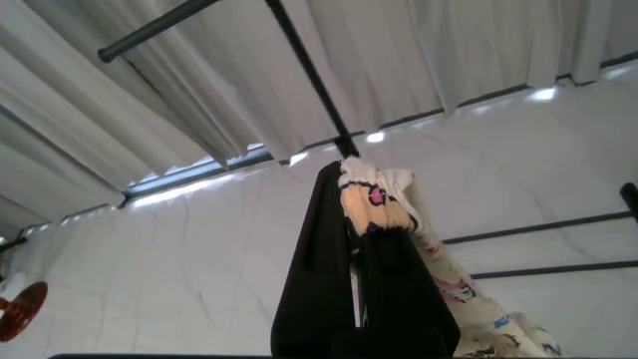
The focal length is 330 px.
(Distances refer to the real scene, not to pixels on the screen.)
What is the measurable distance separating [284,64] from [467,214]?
104.2cm

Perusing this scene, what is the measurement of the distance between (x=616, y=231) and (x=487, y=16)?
3.018 ft

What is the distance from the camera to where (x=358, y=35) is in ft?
4.588

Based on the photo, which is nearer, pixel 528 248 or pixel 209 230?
pixel 528 248

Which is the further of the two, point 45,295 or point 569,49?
point 45,295

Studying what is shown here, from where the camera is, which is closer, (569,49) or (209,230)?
(569,49)

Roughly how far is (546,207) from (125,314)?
82.54 inches

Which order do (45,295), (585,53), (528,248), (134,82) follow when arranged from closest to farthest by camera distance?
1. (528,248)
2. (585,53)
3. (134,82)
4. (45,295)

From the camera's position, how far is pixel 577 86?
1.400m

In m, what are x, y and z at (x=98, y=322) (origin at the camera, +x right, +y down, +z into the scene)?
(-1.260, 0.810, 1.828)

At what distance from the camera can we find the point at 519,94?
1497mm

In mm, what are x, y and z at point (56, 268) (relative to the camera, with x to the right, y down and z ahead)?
(-1908, 637, 2323)

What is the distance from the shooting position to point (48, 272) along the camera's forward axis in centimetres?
234.3

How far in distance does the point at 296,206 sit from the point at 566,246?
1.133 meters

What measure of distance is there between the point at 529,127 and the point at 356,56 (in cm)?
81.8

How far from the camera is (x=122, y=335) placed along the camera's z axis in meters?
1.692

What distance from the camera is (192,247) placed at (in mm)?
1846

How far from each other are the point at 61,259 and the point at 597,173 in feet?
10.551

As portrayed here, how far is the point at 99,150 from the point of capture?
2.090 metres

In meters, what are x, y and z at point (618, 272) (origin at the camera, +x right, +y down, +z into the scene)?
(0.915, 0.279, 0.981)

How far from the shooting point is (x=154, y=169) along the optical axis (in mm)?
2211

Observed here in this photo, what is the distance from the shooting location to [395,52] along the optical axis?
145.4cm

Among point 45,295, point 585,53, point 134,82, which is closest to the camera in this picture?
point 585,53
